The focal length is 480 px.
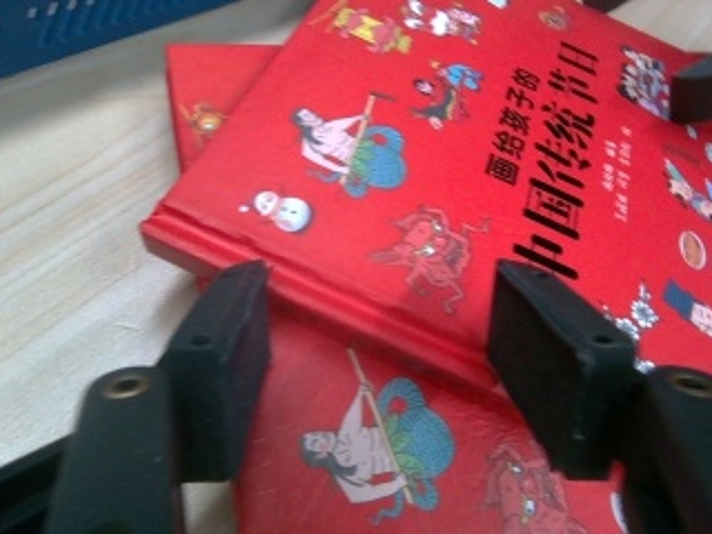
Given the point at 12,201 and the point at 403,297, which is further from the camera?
the point at 12,201

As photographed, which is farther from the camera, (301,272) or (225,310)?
(301,272)

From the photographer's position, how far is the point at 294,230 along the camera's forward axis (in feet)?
0.328

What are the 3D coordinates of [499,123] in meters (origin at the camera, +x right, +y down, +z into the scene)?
(0.043, -0.043, 0.148)

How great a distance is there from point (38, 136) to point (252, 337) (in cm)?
11.3

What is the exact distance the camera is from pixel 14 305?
11.7 centimetres

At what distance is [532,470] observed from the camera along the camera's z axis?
0.311 ft

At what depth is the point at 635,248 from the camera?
0.131 metres

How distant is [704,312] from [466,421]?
7.3 centimetres

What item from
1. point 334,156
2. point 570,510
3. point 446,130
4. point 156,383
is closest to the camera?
point 156,383

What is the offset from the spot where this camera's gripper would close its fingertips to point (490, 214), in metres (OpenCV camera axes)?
(0.029, -0.020, 0.007)

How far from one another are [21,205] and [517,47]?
0.554ft

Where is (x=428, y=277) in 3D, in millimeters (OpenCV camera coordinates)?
(15, 2, 103)

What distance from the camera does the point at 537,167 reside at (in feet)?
0.456

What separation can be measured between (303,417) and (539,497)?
0.047 meters

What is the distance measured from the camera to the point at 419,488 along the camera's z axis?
0.089 metres

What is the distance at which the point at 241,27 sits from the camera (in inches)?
7.60

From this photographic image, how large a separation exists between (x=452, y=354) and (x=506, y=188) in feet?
0.178

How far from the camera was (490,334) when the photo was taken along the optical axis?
0.096 meters

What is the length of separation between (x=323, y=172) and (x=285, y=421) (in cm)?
5.6

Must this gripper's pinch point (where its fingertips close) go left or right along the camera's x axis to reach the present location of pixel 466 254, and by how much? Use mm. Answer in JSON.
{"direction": "right", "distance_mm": 20}

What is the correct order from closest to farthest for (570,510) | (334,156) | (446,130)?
1. (570,510)
2. (334,156)
3. (446,130)

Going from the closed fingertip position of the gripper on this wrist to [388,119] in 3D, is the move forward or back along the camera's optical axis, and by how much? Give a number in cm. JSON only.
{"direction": "forward", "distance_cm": 1.8}

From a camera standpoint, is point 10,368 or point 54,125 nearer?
point 10,368

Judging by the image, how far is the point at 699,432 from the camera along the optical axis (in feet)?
0.189

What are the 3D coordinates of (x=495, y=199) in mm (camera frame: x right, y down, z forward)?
(35, -17, 125)

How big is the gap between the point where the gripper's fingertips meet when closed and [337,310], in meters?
0.021
